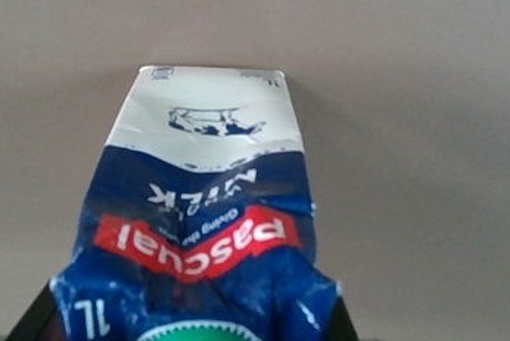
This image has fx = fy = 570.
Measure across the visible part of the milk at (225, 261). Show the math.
Real span ≈ 5.8 cm
Opposite edges: (72, 256), (314, 265)
Apparent span = sqrt((314 - 72)^2 + (265 - 256)^2) = 242 px
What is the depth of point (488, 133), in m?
0.30
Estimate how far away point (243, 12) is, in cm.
28.2
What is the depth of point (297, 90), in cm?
29.2
